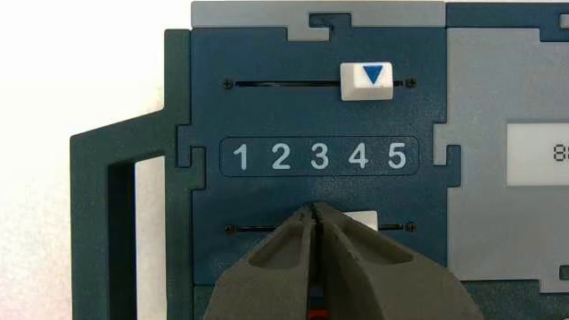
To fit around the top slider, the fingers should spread 1.8 centimeters.
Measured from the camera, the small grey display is 15.4 centimeters away.
